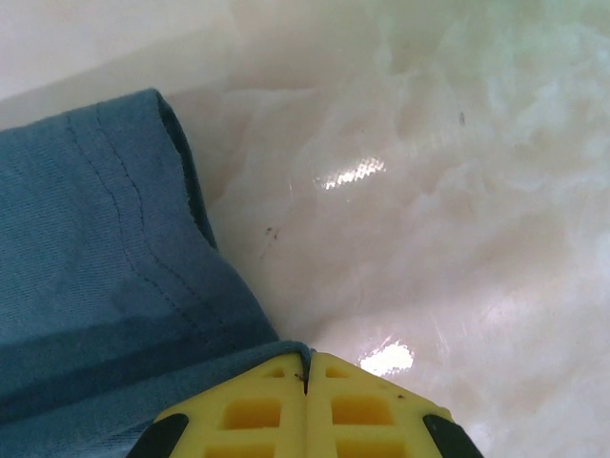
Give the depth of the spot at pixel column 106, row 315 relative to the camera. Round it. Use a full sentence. The camera sees the spot at pixel column 106, row 315 at a depth of 0.10 m.
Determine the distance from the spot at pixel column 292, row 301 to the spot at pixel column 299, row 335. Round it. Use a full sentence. The spot at pixel column 299, row 335 lies at a distance from the spot at pixel column 292, row 301 of about 0.01 m.
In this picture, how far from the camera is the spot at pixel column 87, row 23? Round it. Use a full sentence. The estimated depth of the spot at pixel column 87, row 23 from the camera is 0.09 m.
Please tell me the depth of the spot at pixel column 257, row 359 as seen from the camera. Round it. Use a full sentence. The estimated depth of the spot at pixel column 257, row 359 from the camera is 0.09 m.
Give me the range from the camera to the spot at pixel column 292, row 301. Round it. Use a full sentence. Measured from the camera, the spot at pixel column 292, row 301 is 0.11 m away.
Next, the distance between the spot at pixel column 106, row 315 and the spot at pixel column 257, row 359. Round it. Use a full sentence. The 3D distance between the spot at pixel column 106, row 315 and the spot at pixel column 257, row 359 comes to 0.04 m.
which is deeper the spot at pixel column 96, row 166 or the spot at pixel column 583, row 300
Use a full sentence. Looking at the spot at pixel column 96, row 166 and the spot at pixel column 583, row 300, the one further back is the spot at pixel column 583, row 300.
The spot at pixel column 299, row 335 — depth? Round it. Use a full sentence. Looking through the camera, the spot at pixel column 299, row 335 is about 0.11 m away.
